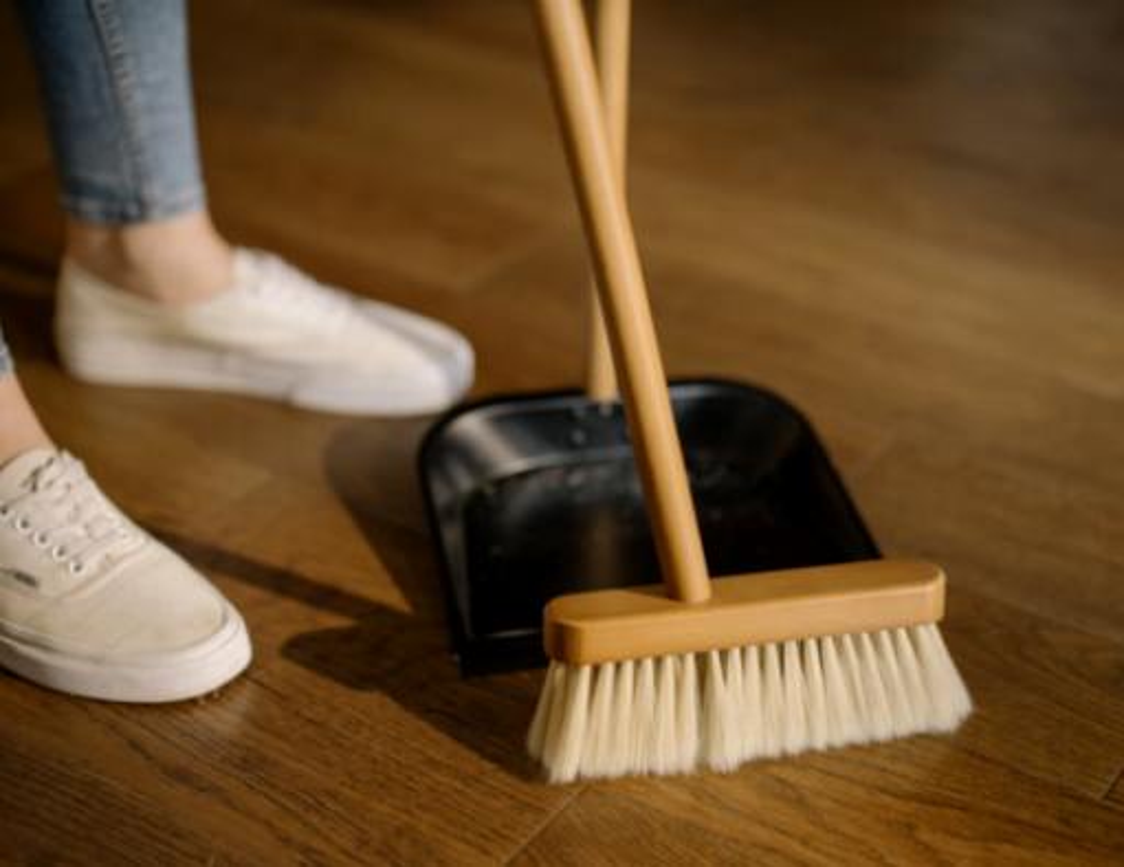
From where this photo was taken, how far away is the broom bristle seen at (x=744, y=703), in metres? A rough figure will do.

1.38 m

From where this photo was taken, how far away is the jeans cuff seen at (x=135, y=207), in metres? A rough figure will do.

1.66 m

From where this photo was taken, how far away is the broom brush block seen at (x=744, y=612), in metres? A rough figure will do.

1.35 m

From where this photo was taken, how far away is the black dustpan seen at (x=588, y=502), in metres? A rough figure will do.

1.61 m

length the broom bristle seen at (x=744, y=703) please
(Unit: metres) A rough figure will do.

0.24 m

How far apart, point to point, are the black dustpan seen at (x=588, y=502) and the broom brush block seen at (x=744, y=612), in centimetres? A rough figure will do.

28 cm

